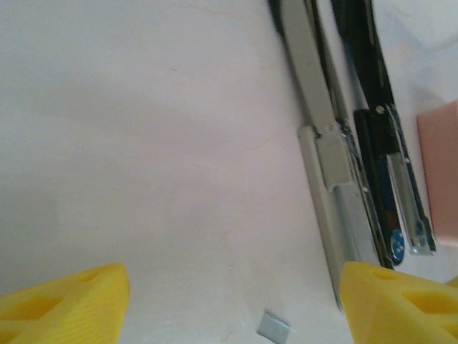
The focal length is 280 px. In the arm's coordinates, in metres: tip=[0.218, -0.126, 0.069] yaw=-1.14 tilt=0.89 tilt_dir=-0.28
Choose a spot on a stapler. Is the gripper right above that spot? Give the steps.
Stapler: at (322, 143)
Going straight down, the gripper lands at: (162, 260)
Gap right in the picture ~ 0.113 m
Gap up in the picture ~ 0.073 m
Picture right, in the arm's axes = (cos(yaw), sin(yaw)) = (cos(-1.14), sin(-1.14)) = (0.418, -0.909)
Picture up, in the arm's axes = (-sin(yaw), cos(yaw)) = (0.909, 0.418)
Move = gap right * picture right + gap up * picture up = 0.113 * (0.418, -0.909) + 0.073 * (0.909, 0.418) = (0.114, -0.072) m
Target = tip + move = (0.218, -0.126) + (0.114, -0.072) = (0.332, -0.198) m
Length of the move = sqrt(0.114**2 + (-0.072)**2) = 0.135 m
Lined up (within 0.02 m)? 0.135 >= 0.02, so no
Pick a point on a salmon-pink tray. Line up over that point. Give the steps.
Salmon-pink tray: at (440, 179)
Going straight down, the gripper lands at: (162, 260)
Gap right in the picture ~ 0.340 m
Gap up in the picture ~ 0.065 m
Picture right, in the arm's axes = (cos(yaw), sin(yaw)) = (cos(-1.14), sin(-1.14)) = (0.418, -0.909)
Picture up, in the arm's axes = (-sin(yaw), cos(yaw)) = (0.909, 0.418)
Move = gap right * picture right + gap up * picture up = 0.340 * (0.418, -0.909) + 0.065 * (0.909, 0.418) = (0.201, -0.282) m
Target = tip + move = (0.218, -0.126) + (0.201, -0.282) = (0.419, -0.408) m
Length of the move = sqrt(0.201**2 + (-0.282)**2) = 0.346 m
Lined up before the move (within 0.02 m)? 0.346 >= 0.02, so no
